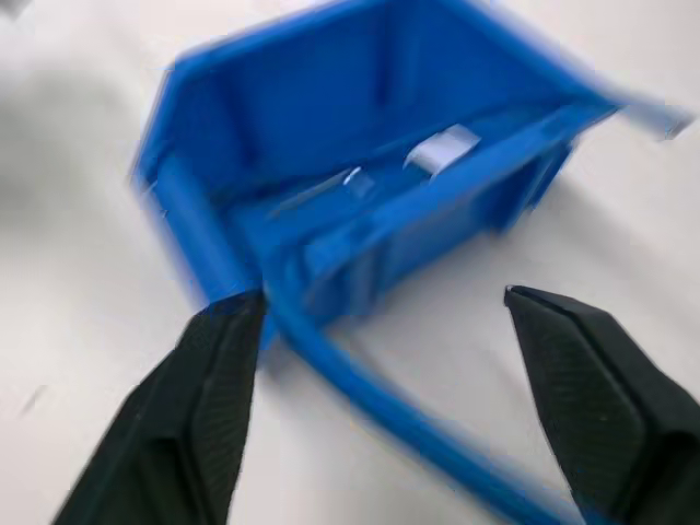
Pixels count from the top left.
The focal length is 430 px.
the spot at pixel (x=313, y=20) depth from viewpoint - 19.7 cm
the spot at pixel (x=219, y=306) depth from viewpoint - 8.6 cm
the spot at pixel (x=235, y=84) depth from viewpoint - 19.6 cm
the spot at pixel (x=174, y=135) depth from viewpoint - 19.3 cm
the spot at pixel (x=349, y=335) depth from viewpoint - 19.2 cm
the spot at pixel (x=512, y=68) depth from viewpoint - 18.6 cm
